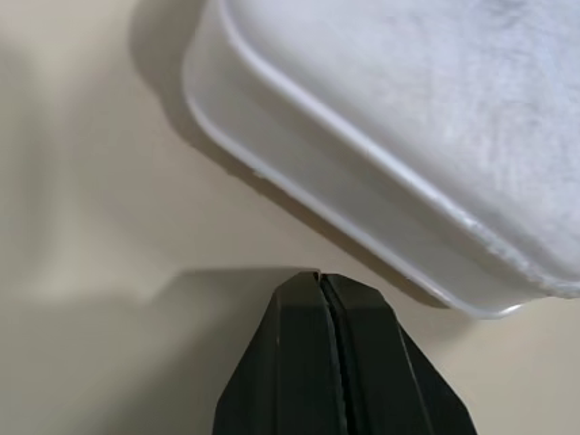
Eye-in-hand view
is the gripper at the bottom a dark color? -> yes, it's black
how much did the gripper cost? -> can't tell from the photo
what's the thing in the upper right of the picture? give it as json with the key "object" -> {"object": "white box-like item with rounded corners"}
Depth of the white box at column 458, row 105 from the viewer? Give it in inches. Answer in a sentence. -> It's 3.0 inches away.
